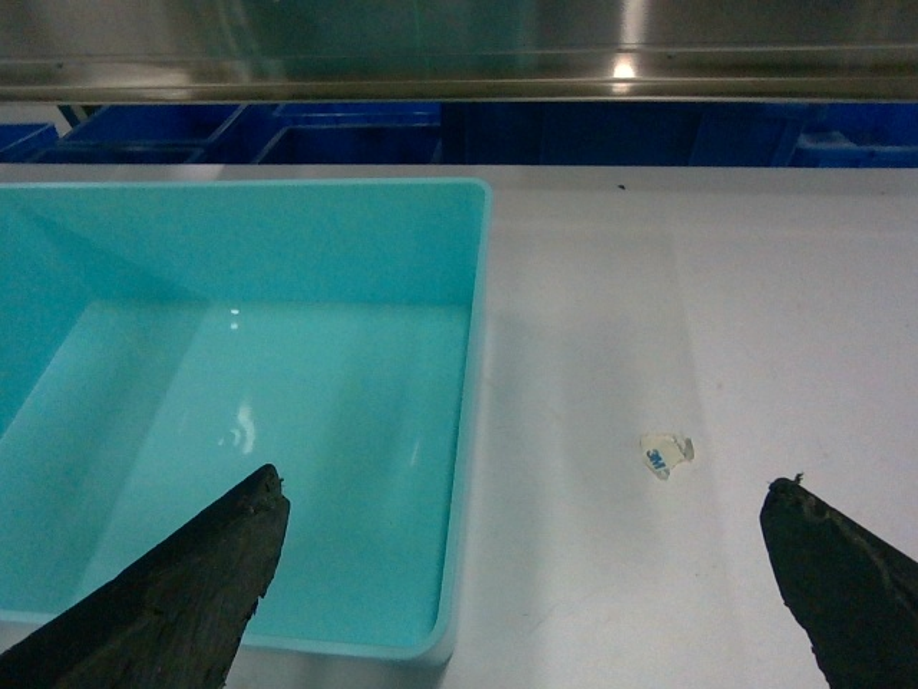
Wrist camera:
1. To grasp the small pale scrap, what opening width is needed?
2.8cm
2. Camera distance of the small pale scrap?
31.9cm
